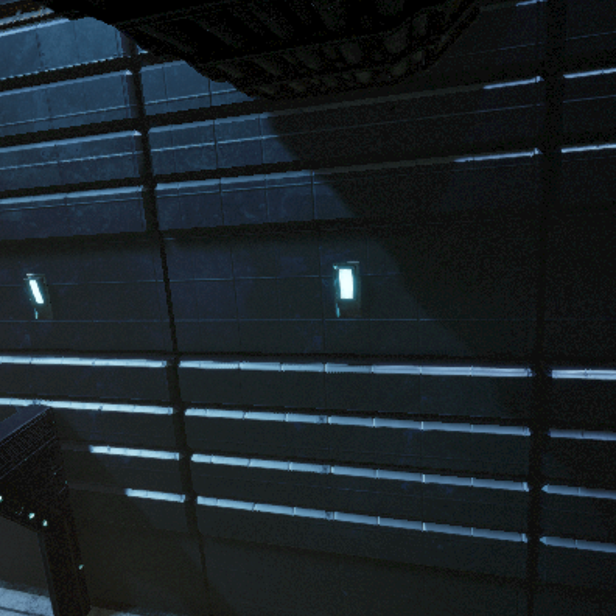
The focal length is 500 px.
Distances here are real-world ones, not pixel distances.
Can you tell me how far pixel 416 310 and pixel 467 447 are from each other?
2.32m

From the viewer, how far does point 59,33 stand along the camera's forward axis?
7.65m

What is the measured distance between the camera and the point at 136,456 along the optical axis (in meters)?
9.64

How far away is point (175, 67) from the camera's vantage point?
24.6ft

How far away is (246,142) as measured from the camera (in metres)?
7.61

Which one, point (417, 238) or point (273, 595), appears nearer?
point (417, 238)

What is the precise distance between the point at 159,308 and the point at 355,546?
5.53 meters

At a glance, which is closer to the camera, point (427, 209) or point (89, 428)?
point (427, 209)

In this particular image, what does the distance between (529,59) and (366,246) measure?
323cm

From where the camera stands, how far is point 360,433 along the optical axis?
338 inches

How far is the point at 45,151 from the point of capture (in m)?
8.26

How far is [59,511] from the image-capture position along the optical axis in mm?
9922

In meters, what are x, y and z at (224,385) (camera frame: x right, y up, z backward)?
(-1.53, -1.36, -8.83)

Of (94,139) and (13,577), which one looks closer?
(94,139)

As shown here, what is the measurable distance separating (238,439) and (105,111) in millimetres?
6179

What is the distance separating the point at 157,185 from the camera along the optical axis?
26.6 ft

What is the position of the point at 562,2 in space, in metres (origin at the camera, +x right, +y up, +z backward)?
(3.15, 3.86, -6.50)

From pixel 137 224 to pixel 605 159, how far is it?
22.9ft

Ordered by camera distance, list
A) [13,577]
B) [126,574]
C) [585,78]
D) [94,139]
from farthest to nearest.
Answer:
[13,577] > [126,574] > [94,139] > [585,78]

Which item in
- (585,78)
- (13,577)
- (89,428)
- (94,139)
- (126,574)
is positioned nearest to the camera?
(585,78)

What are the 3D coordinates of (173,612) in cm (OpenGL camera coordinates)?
(-297, -658, -1082)

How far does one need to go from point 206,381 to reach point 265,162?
3988mm

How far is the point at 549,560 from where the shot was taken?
28.1 ft
